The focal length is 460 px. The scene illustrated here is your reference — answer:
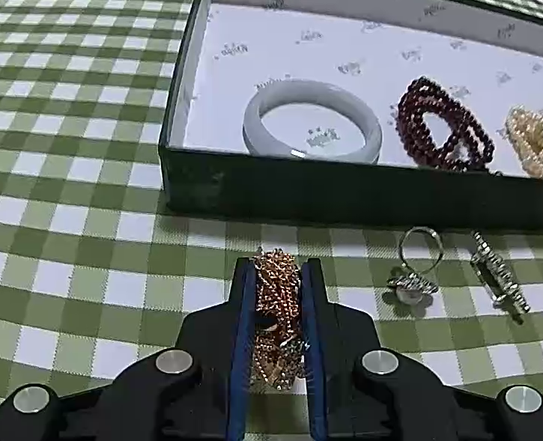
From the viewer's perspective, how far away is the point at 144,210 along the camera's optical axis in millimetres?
185

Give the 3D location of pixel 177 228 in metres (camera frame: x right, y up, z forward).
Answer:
(-0.037, -0.004, 0.181)

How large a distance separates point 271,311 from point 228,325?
0.096ft

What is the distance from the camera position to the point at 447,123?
251 millimetres

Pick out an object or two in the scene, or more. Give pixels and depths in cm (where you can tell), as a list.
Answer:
- silver pin (500,276): 17.7 cm
- pearl bracelet (541,141)
- silver ring (418,269)
- dark red bead bracelet (444,126)
- white bangle (313,126)
- dark green tray (429,201): 18.3 cm

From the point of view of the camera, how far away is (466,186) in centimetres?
17.6

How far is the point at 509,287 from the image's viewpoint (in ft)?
0.57

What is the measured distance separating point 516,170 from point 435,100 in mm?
63

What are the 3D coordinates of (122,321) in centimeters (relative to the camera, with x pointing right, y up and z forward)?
(-5.1, -3.6, 15.2)

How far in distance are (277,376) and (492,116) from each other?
0.745ft

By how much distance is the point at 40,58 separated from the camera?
24.4cm

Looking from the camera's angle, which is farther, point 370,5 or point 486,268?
point 370,5

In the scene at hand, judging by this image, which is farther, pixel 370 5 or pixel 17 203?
pixel 370 5

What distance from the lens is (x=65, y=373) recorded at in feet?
0.45

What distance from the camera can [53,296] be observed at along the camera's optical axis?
153 mm

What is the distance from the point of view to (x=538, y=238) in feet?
0.67

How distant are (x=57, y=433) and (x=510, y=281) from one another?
6.86 inches

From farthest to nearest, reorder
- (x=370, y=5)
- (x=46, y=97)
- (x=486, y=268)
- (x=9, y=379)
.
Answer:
(x=370, y=5) > (x=46, y=97) > (x=486, y=268) > (x=9, y=379)
